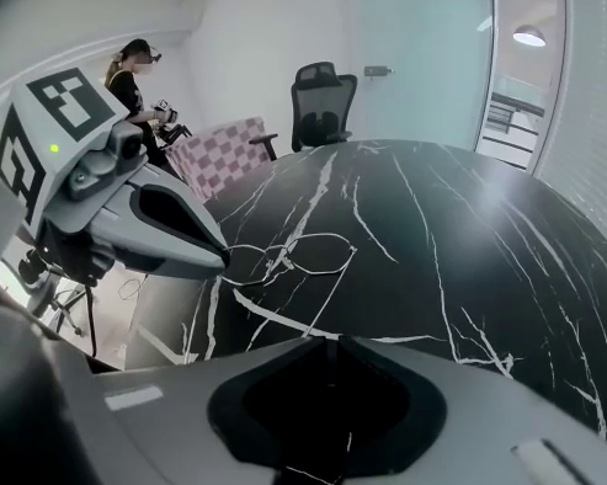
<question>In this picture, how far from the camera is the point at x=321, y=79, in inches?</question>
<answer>About 41.7 inches</answer>
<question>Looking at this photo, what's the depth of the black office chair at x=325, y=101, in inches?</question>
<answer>About 45.1 inches</answer>
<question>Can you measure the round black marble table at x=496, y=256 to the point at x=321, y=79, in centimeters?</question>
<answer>About 149.1 centimeters</answer>
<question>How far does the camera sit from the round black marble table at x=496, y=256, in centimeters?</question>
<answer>About 13.6 centimeters</answer>
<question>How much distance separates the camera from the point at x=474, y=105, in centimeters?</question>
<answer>About 81.3 centimeters</answer>
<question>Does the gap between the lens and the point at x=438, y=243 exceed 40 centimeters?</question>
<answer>No</answer>
